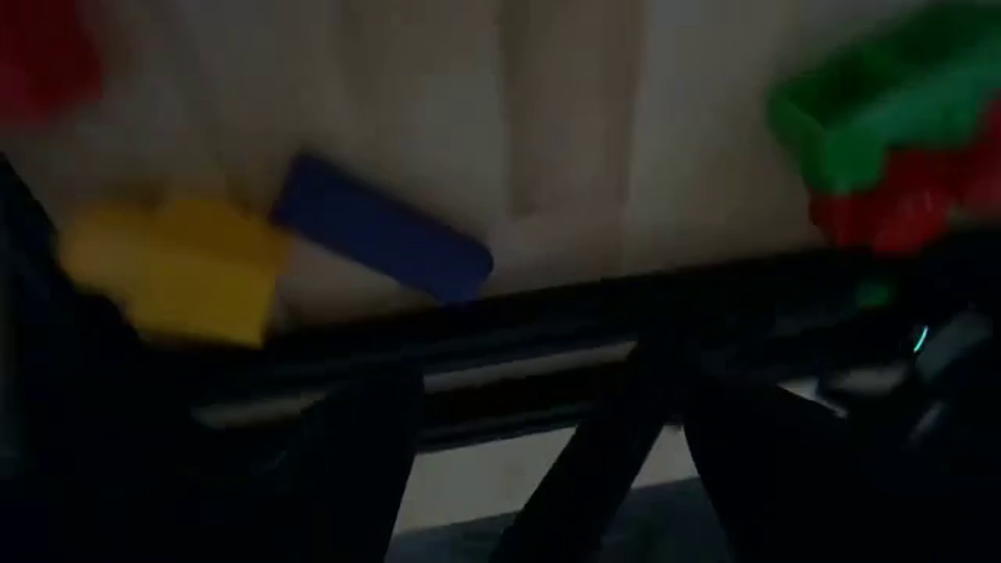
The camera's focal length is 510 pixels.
What's the overall length of the long dark purple block? [centimetres] Answer in JSON.
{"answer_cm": 7.4}

How wide does the long dark purple block measure? [centimetres] Answer in JSON.
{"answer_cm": 2.4}

